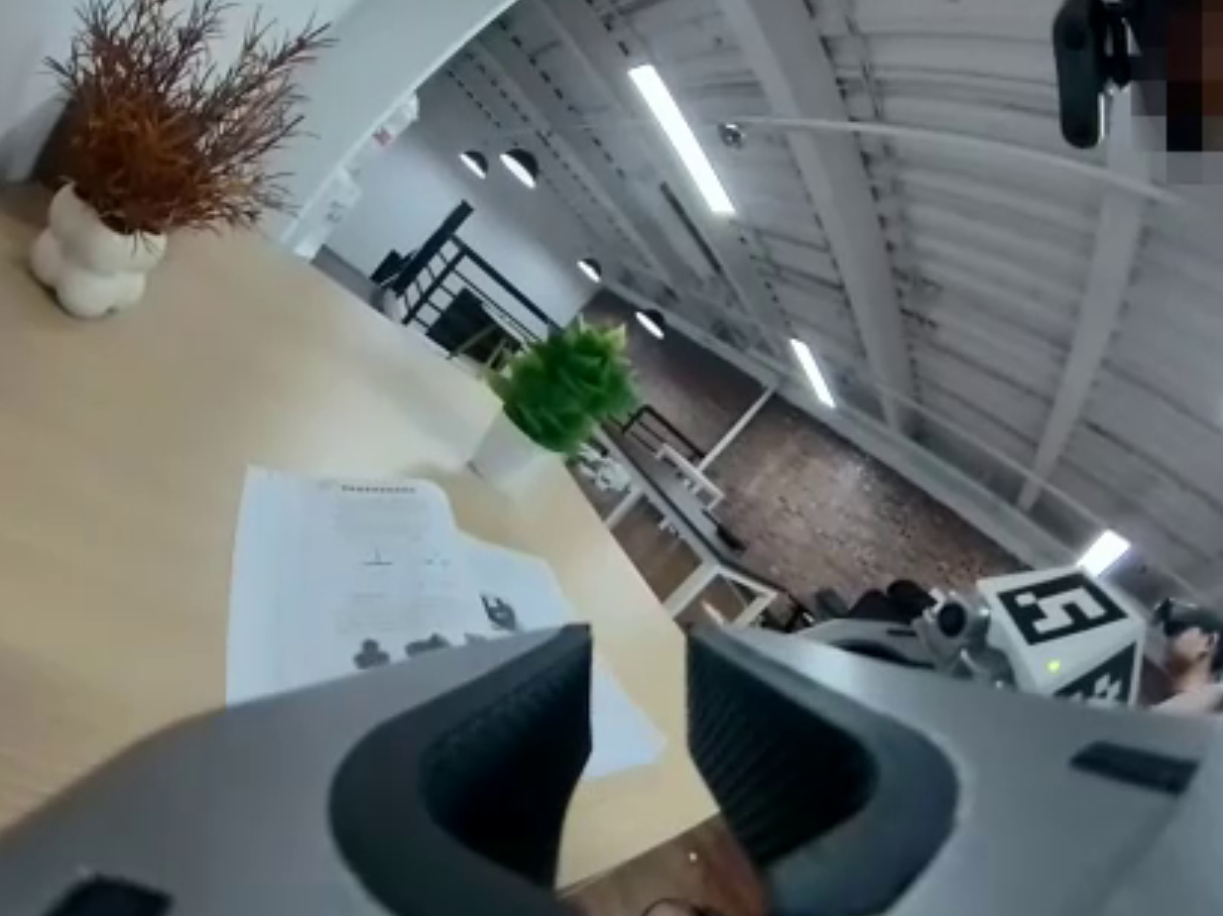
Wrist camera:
At what distance from the camera does the book at <373, 587> appear? A rough figure will do.
0.26 m

Ignore everything else; how wide is the green plant at <569, 385>? A rough figure will do.
0.20 m

What is the distance between the camera and the green plant at <569, 385>? A rough figure will do.
0.60 m

How far is the green plant at <569, 385> away from the book at <373, 587>? A rough figure will do.
0.38 m

